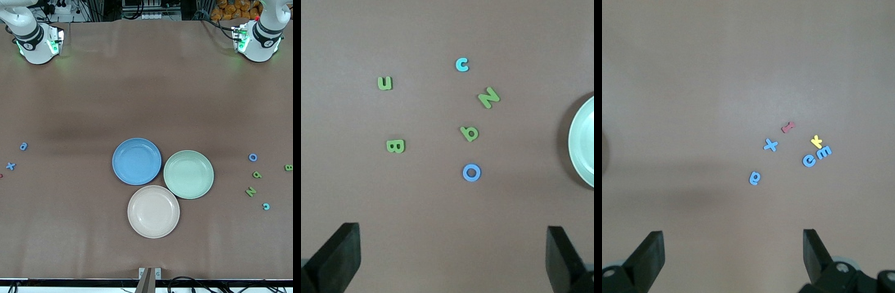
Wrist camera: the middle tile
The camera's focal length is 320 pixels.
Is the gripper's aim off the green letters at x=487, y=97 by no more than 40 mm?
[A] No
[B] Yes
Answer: [A] No
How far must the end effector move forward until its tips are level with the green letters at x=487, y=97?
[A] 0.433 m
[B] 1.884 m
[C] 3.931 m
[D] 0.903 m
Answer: [A] 0.433 m
